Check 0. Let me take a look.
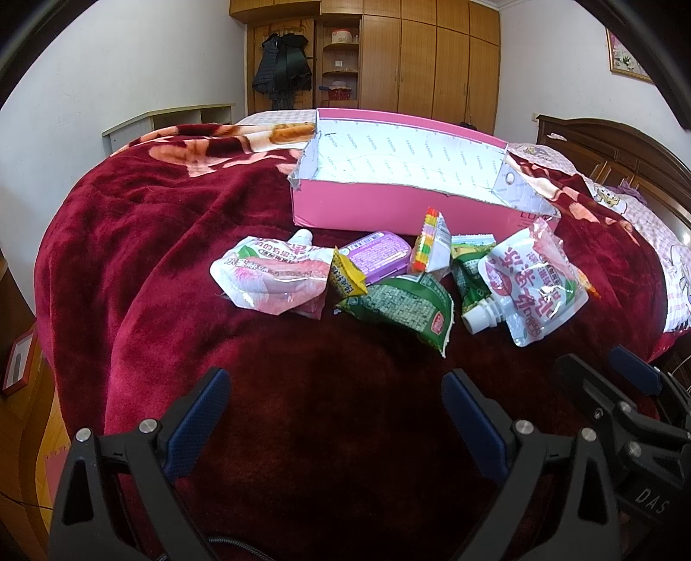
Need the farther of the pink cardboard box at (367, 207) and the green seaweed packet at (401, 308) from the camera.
the pink cardboard box
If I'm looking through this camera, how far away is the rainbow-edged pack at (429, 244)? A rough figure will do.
16 cm
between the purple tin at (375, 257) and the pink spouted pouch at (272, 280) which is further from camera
the purple tin
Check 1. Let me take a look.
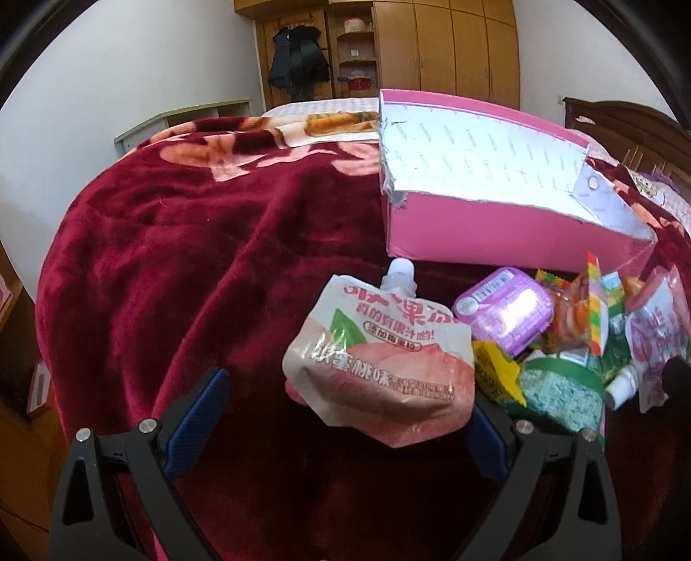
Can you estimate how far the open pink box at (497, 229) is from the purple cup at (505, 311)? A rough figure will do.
5 cm
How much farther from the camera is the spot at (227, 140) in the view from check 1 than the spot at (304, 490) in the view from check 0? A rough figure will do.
22 cm
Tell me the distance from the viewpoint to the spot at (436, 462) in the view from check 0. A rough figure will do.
10 cm
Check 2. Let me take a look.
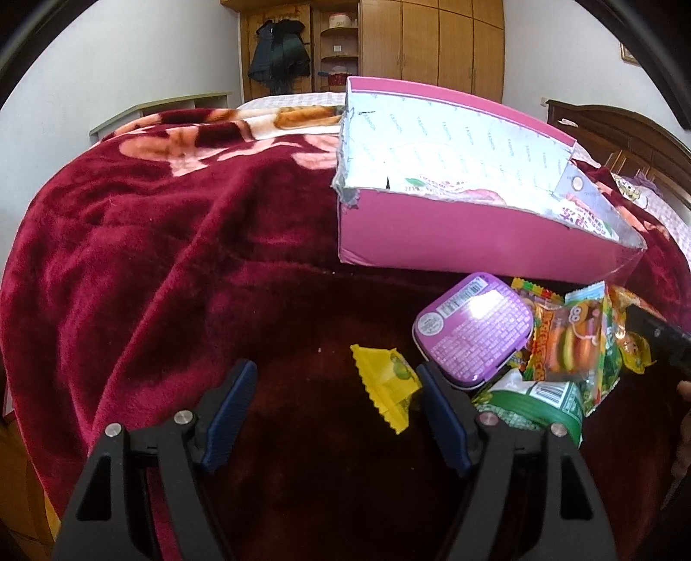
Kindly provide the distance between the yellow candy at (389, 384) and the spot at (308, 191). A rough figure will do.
16 cm
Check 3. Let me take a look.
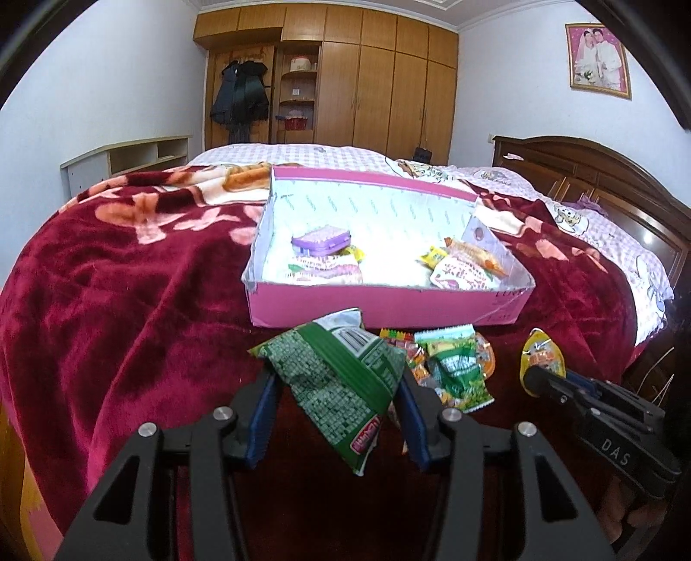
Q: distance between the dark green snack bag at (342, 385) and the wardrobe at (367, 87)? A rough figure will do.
312 cm
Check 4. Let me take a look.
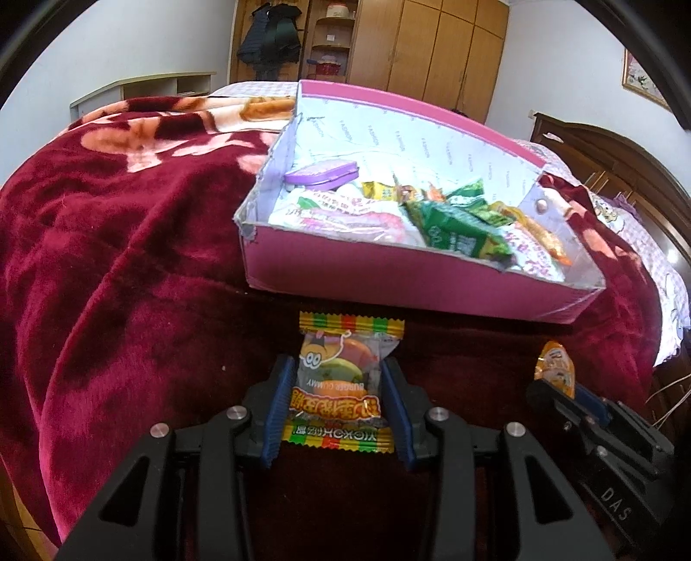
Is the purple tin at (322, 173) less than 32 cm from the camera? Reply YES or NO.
YES
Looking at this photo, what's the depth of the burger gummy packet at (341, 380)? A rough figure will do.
11 cm
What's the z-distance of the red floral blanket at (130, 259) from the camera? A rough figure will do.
12 cm
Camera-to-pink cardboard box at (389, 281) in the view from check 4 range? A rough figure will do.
13 cm
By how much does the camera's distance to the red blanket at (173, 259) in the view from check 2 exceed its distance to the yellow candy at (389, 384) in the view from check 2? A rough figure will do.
4 cm
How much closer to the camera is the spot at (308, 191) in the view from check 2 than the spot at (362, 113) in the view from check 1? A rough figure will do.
38 cm
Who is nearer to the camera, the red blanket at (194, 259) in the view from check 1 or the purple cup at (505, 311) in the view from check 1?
the purple cup
